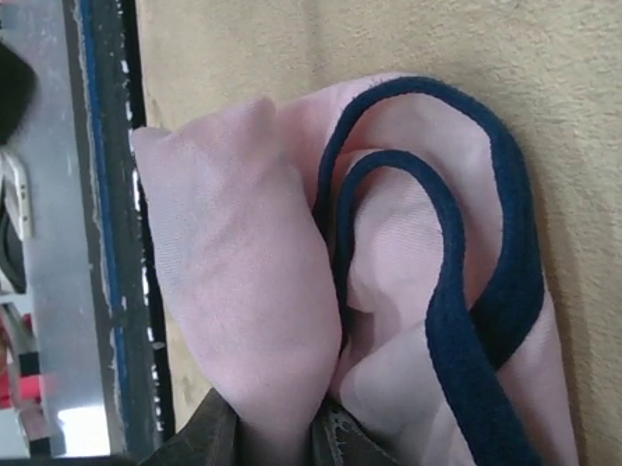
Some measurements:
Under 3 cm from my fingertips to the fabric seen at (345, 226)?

No

